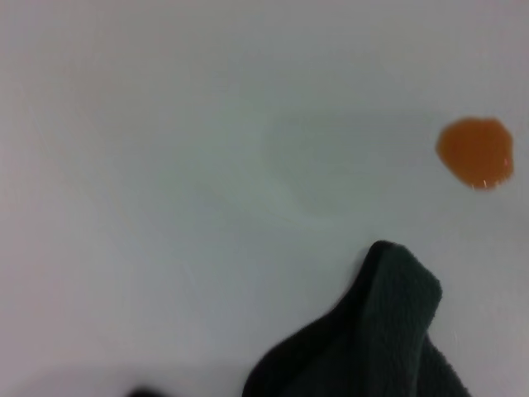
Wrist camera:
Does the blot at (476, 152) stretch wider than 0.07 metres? No
